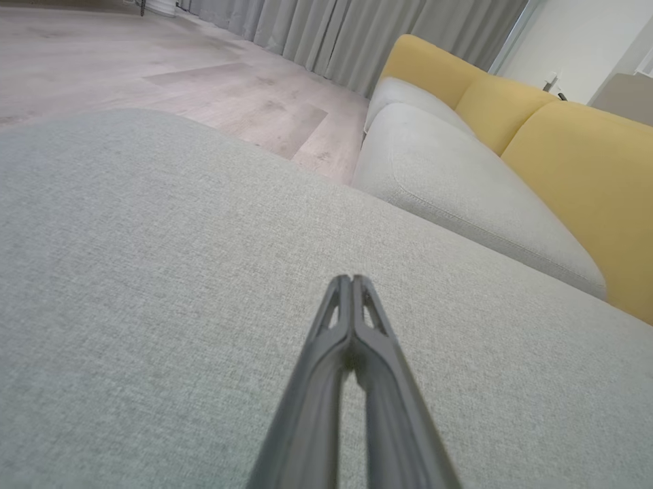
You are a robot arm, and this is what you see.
Prompt: How far from the camera would you say the surface at [488, 445] is? Tell me briefly.
Response: Somewhere near 17.2 cm.

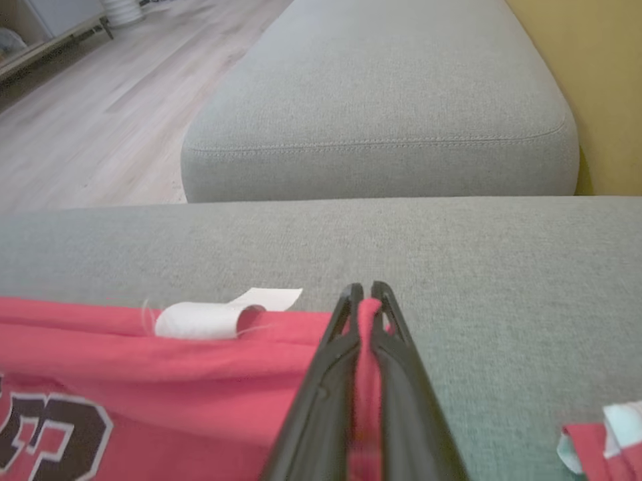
Prompt: How far from the camera would you say the surface at [546, 369] is? Tell me briefly.
Response: Somewhere near 14.7 cm.

